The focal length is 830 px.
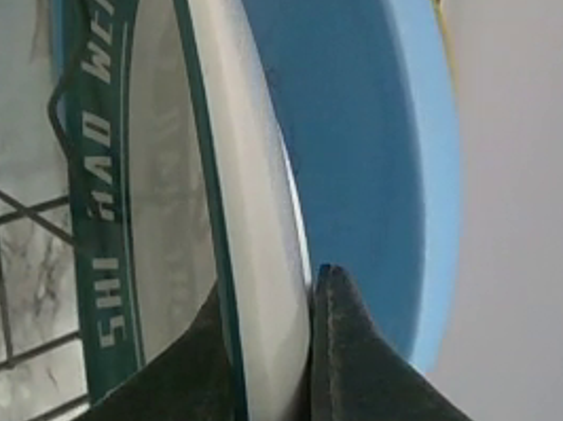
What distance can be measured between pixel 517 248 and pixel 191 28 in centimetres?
39.0

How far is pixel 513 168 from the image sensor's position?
1.501 ft

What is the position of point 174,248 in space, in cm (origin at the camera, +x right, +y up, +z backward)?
(-2.8, -1.0, -22.5)

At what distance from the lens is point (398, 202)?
0.156 m

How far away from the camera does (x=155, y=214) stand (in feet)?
0.759

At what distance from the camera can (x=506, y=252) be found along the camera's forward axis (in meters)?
0.473

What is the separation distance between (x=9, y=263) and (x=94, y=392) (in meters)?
0.088

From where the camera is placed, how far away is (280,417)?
94mm

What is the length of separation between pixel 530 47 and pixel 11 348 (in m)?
0.295

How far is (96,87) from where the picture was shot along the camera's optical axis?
0.238 m

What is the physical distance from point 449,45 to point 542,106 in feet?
0.222

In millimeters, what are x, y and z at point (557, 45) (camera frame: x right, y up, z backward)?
(144, 86, -422)

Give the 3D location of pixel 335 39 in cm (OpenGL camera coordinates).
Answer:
(1.1, 3.4, -16.5)

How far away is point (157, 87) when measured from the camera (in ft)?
0.694

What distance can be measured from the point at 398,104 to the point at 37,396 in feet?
0.895

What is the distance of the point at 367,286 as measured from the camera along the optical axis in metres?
0.169

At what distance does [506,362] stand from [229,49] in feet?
1.388

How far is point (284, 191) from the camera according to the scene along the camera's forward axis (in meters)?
0.109
